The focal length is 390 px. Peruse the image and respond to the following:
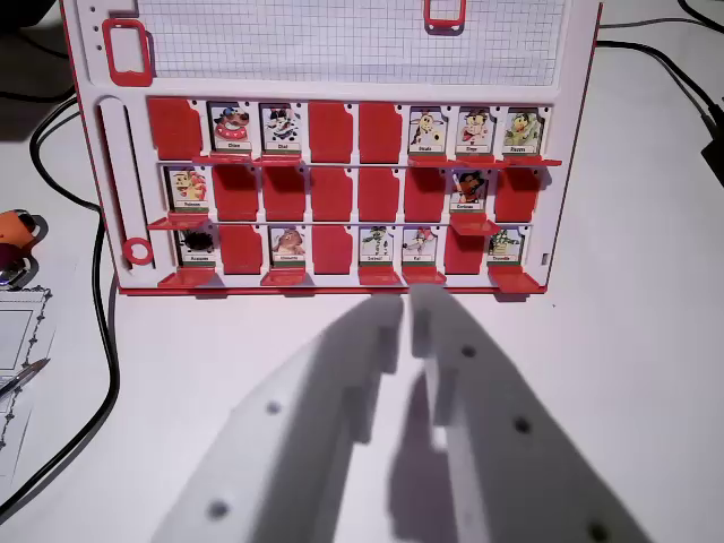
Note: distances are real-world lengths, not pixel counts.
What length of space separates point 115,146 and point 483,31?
236 mm

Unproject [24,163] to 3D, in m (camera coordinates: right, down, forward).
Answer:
(-0.294, -0.082, 0.339)

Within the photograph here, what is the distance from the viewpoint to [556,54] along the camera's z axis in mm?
241

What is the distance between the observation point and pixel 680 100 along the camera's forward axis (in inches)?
15.72

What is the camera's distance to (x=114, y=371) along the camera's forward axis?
0.258 m

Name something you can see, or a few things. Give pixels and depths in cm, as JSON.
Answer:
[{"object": "white worktop", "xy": [634, 341], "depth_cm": 28.3}, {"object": "pen", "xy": [23, 377], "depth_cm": 25.2}, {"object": "gridded white panel", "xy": [351, 40], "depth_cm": 23.3}]

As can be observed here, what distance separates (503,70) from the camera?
0.243 m

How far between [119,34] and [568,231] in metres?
0.342

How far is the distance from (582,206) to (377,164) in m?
0.196

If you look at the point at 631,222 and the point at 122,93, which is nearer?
the point at 122,93

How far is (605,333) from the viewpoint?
11.22 inches

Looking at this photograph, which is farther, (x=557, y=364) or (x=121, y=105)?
(x=557, y=364)

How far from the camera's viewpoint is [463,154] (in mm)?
264

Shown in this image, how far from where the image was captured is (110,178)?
25.3 centimetres

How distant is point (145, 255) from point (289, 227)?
0.332ft

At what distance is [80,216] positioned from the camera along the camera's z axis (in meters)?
0.315

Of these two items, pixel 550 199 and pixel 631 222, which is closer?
pixel 550 199

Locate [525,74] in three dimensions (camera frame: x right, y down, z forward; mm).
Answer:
(101, -114, 244)
